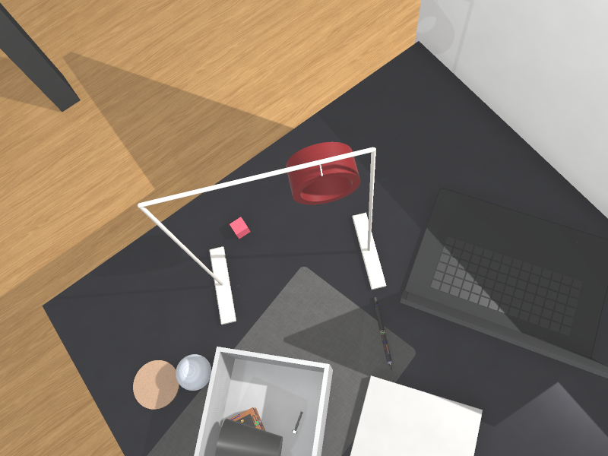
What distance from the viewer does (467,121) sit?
3.816 ft

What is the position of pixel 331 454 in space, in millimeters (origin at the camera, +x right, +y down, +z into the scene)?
(50, 413, 966)

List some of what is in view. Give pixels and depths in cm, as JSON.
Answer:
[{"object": "coaster", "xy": [156, 384], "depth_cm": 103.6}]

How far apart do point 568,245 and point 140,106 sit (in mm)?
1665

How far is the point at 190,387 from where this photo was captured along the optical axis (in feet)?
3.224

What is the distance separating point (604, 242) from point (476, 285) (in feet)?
0.867

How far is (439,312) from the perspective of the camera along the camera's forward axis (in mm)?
816

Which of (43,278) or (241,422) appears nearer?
(241,422)

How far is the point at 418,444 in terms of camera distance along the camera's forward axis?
93.9 centimetres

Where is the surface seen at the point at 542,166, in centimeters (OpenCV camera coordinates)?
(49.8, -12.8, 111.1)

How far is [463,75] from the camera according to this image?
3.870 feet

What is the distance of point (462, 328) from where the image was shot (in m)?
1.018

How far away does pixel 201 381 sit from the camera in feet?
3.225

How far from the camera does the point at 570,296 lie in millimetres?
1006

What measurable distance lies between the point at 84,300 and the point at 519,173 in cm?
94.8

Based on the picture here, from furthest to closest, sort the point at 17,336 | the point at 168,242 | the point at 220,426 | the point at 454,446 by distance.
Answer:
the point at 17,336 → the point at 168,242 → the point at 220,426 → the point at 454,446

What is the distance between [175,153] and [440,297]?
1312 mm

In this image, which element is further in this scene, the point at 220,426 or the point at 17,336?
the point at 17,336
